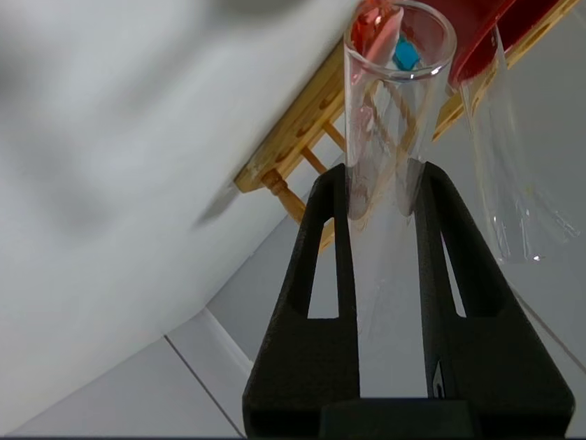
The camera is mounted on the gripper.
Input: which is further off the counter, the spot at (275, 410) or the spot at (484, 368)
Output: the spot at (484, 368)
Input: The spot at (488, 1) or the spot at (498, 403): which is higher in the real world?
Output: the spot at (498, 403)
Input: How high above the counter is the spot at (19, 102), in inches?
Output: 0.0 inches
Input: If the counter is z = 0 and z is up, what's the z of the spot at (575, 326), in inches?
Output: 12.6 inches
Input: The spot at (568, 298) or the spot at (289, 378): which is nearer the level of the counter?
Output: the spot at (289, 378)
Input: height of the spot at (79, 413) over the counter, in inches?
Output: 1.0 inches
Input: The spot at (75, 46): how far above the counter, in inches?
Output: 0.0 inches
